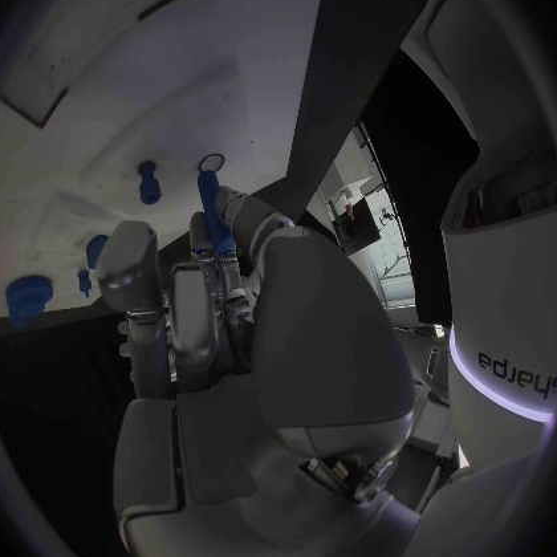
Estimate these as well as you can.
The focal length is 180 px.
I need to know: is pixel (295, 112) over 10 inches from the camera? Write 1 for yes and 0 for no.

0

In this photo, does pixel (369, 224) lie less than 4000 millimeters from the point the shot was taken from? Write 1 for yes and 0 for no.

1

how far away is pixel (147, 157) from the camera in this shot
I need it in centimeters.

about 8 centimeters

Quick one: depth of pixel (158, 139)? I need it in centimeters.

about 8 centimeters

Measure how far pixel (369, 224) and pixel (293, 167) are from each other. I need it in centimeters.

about 157 centimeters

